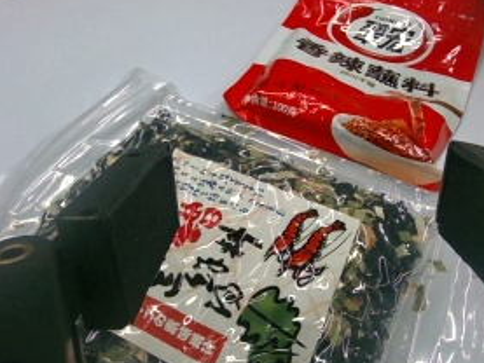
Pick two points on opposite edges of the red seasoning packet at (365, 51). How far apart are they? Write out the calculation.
Physical span ≈ 15.8 cm
Edge pixels: (283, 22), (469, 88)
Span in pixels = sqrt((469 - 283)^2 + (88 - 22)^2) = 197 px
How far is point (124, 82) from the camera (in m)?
0.264
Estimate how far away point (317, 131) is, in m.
0.234
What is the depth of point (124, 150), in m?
0.219
